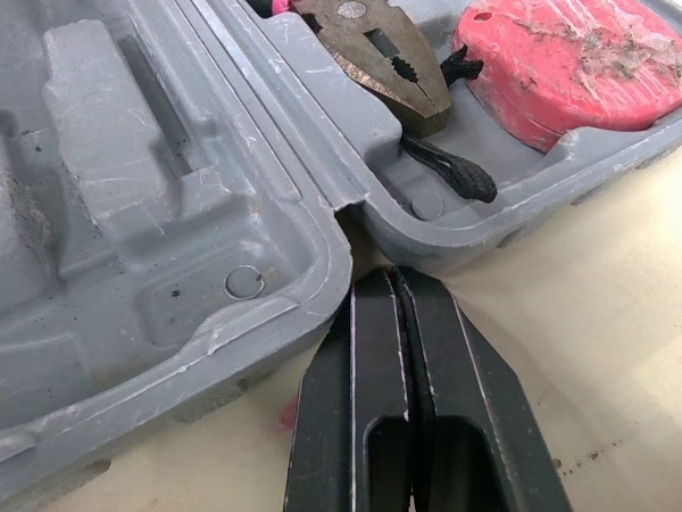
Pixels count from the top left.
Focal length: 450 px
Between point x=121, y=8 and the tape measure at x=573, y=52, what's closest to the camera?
the tape measure at x=573, y=52
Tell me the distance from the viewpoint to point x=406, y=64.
0.112 m
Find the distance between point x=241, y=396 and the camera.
0.089 m
